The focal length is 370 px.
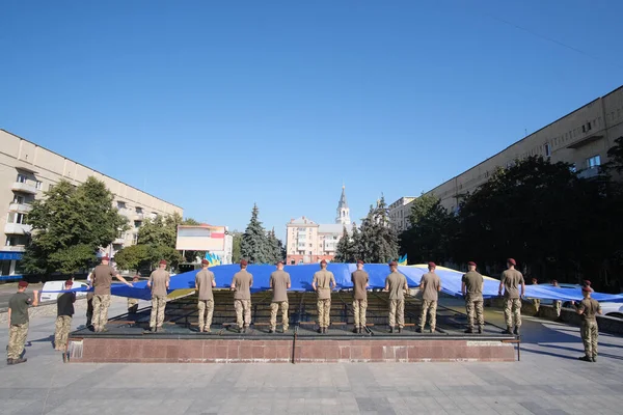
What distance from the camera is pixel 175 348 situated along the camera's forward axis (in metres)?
8.63

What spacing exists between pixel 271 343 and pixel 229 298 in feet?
22.9

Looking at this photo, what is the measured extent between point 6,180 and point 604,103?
5619 cm

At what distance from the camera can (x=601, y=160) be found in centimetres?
3109

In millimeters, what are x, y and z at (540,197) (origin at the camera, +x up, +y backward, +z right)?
(724, -27094, 16793)

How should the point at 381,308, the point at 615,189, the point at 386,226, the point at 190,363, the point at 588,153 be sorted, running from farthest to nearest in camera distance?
the point at 386,226
the point at 588,153
the point at 615,189
the point at 381,308
the point at 190,363

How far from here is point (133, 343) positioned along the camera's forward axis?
8641 millimetres

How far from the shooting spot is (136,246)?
47.7 meters

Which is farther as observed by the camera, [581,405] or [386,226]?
[386,226]

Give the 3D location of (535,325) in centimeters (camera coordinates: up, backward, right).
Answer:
(-472, -1480, 897)

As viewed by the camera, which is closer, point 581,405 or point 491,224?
point 581,405

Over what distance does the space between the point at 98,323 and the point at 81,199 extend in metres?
36.1

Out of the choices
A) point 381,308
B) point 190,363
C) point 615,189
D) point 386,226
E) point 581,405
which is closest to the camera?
point 581,405

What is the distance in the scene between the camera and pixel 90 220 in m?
39.9

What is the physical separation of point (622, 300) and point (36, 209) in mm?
45486

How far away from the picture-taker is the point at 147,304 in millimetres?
19547

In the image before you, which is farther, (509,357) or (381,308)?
(381,308)

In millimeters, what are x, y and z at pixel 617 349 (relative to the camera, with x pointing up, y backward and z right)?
(-3999, -10422, 8628)

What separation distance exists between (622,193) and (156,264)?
5039cm

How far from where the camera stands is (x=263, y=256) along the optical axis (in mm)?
55750

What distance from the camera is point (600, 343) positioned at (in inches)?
438

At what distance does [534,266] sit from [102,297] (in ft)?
112

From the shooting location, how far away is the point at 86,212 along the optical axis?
1540 inches
